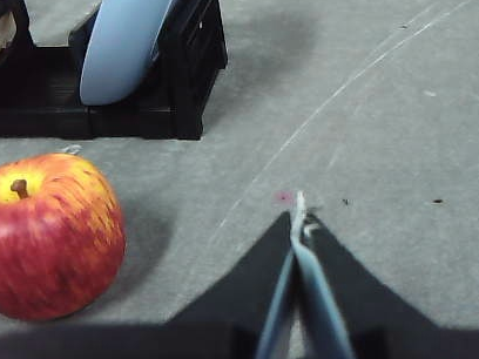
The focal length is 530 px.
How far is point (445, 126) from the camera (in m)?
0.367
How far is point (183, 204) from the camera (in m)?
0.315
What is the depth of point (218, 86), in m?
0.433
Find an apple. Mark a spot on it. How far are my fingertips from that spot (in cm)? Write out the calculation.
Where the fingertips would meet: at (298, 224), depth ≈ 13.4 cm
Apple: at (35, 236), depth ≈ 21.9 cm
Forward = object depth − fingertip depth = 21.9 − 13.4 = 8.5 cm
Right of the fingertips ≈ -10.8 cm
Down from the fingertips ≈ 2.1 cm
Straight-line distance = √(forward² + right² + down²) = √(8.5² + (-10.8)² + 2.1²) = 13.9 cm
